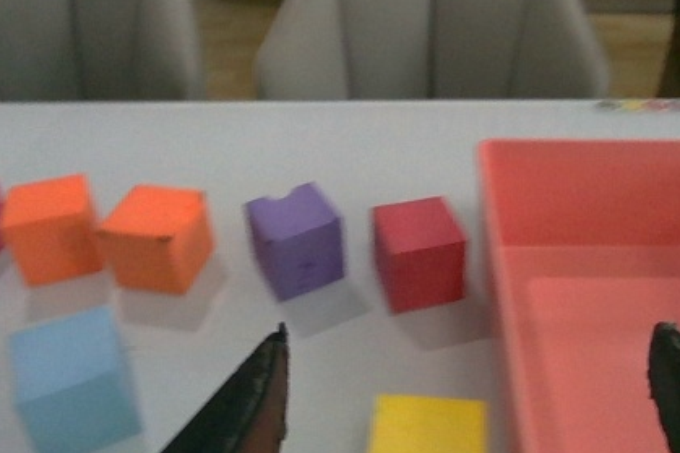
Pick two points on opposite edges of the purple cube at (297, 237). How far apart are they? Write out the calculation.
Real size ≈ 7.6 cm
Endpoints: (285, 198), (314, 290)
Size in the image = √((314 - 285)² + (290 - 198)²) = 96 px
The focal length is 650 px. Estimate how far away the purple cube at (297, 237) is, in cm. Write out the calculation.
Depth = focal length · real size / size in the image = 650 · 7.6 / 96 = 51.5 cm
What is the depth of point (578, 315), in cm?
48.7
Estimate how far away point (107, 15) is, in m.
0.96
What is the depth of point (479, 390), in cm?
43.6
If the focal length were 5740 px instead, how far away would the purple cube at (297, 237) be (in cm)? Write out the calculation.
Depth = focal length · real size / size in the image = 5740 · 7.6 / 96 = 454.4 cm
